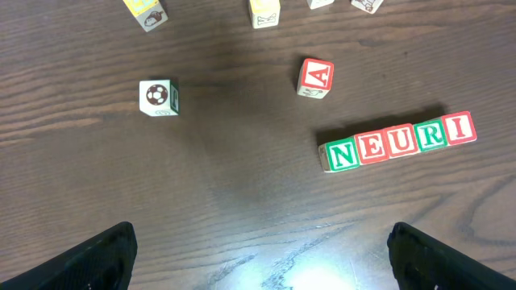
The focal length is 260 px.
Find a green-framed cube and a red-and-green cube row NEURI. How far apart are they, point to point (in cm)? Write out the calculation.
Green-framed cube: at (430, 134), depth: about 25.7 cm
Red-and-green cube row NEURI: at (407, 139), depth: about 25.7 cm
Gap across the image: about 2.4 cm
Depth gap = 25.7 - 25.7 = 0.0 cm
Distance = sqrt(gap across the image^2 + depth gap^2) = sqrt(2.4^2 + 0.0^2) = 2.4 cm
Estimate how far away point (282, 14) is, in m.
0.30
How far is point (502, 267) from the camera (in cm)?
27.3
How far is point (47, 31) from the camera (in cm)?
29.4
